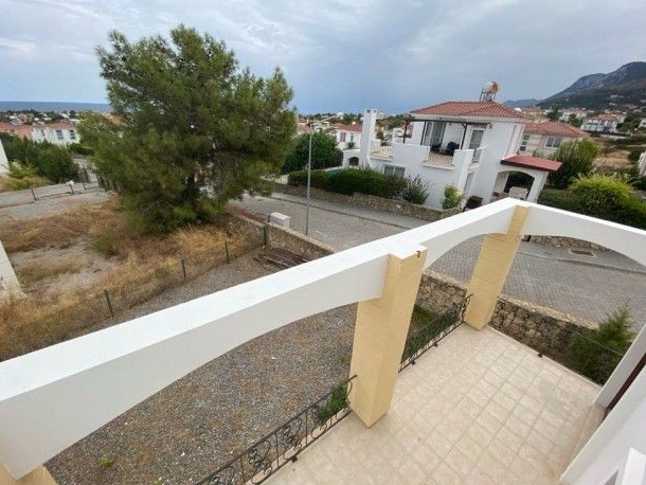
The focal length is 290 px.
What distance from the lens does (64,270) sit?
443 inches

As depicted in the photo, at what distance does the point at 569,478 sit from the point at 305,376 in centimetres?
497

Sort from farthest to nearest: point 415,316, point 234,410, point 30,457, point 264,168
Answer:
point 264,168 → point 415,316 → point 234,410 → point 30,457

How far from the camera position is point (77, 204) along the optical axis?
20343mm

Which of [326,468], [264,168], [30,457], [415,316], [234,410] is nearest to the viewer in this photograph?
[30,457]

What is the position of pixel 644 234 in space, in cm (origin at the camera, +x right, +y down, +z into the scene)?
(572, -15, 528)

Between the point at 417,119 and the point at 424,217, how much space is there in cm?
707

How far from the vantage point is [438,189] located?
1797 cm

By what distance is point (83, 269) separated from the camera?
1146 centimetres

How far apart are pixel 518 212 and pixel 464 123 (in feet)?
46.1

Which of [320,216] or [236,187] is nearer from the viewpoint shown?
[236,187]

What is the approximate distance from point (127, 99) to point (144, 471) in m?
12.6

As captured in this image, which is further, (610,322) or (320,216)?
(320,216)

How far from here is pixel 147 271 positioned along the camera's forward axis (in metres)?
10.5

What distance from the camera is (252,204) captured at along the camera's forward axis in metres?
20.5

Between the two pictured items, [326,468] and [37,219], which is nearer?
[326,468]

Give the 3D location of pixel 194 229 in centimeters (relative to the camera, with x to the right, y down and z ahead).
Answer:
(-613, -65, 1373)

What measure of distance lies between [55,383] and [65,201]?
26.4 meters

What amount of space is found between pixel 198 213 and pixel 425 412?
12484 mm

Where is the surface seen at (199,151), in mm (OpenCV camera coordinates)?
(-5415, -3982, 12640)

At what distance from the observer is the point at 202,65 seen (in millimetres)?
11477

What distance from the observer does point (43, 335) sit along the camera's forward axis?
25.5 ft

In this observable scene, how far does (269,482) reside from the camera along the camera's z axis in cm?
447
